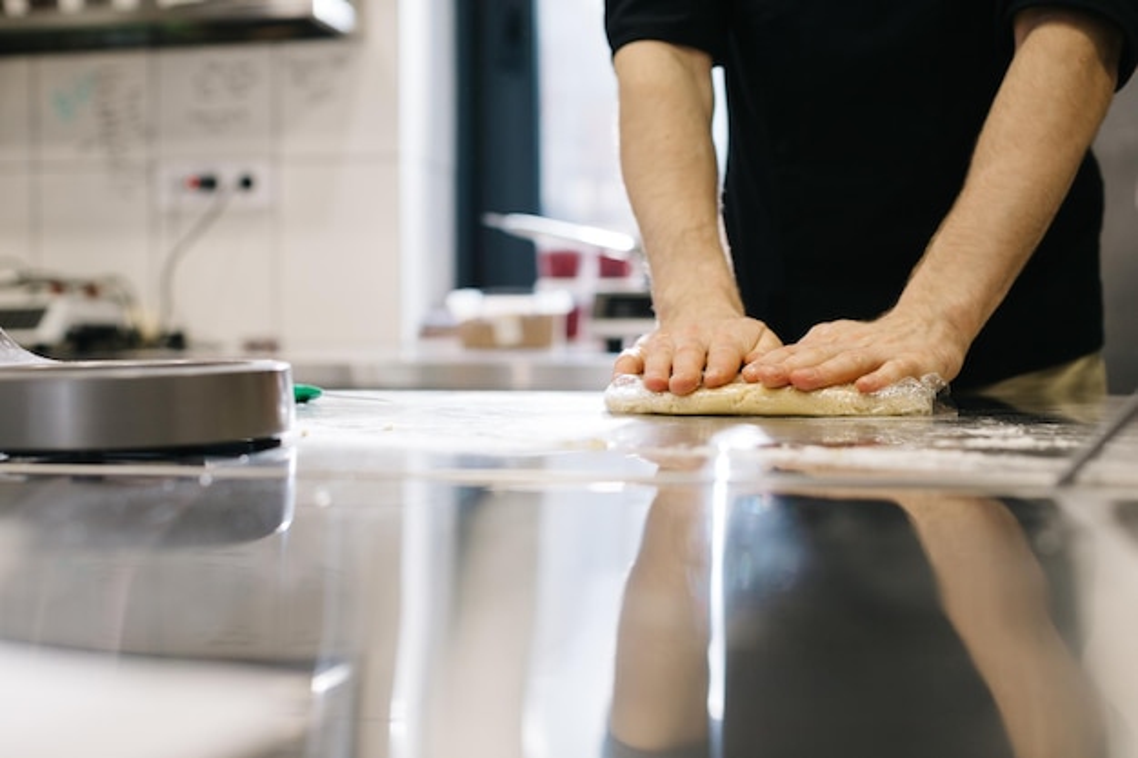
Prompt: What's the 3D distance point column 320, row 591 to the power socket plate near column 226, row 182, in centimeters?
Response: 189.5 cm

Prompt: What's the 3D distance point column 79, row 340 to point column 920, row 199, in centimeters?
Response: 126.4 cm

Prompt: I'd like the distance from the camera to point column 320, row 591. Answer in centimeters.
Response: 58.9 cm

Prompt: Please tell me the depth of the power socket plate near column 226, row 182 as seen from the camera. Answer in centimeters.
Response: 241.7 cm

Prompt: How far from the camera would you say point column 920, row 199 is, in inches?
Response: 49.9 in

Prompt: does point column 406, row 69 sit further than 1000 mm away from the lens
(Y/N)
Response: Y

